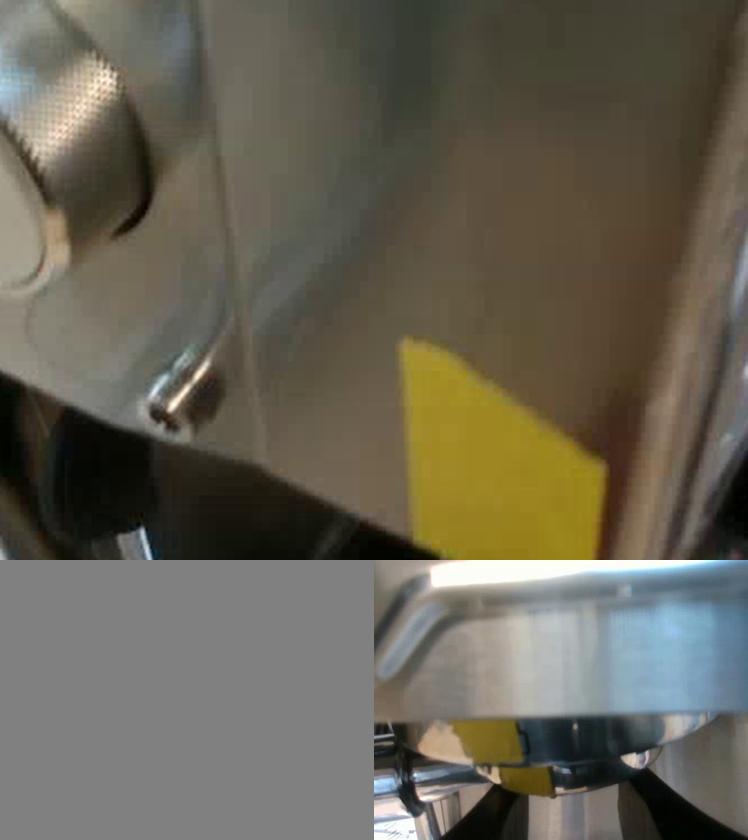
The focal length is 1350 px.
Taking depth into account, what's the distance between the surface at (183, 200) and the surface at (36, 266), in centimetres?
~1.9 cm.
How long would a straight line from the surface at (333, 152) to the surface at (414, 226) be, in centimetres?
~1.1 cm.
Distance of the surface at (54, 168) from the lens, in centimetres?
~14.8 cm.
What depth does the camera see the surface at (503, 476) at, in centimetres?
~15.9 cm.
What's the range from the camera to the surface at (36, 266), in centimetres?
~15.9 cm.
What's nearer the camera in this picture, the surface at (183, 200) or the surface at (695, 340)?
The surface at (695, 340).
Camera distance of the surface at (333, 152), in centimetres?
~14.0 cm.
